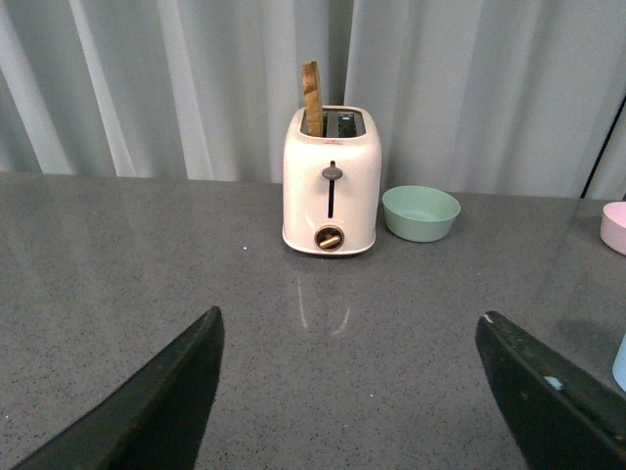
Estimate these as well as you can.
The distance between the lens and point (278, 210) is 679 mm.
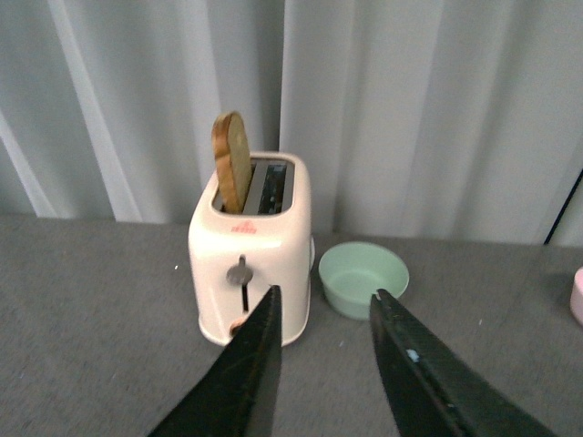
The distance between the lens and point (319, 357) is 425 mm.
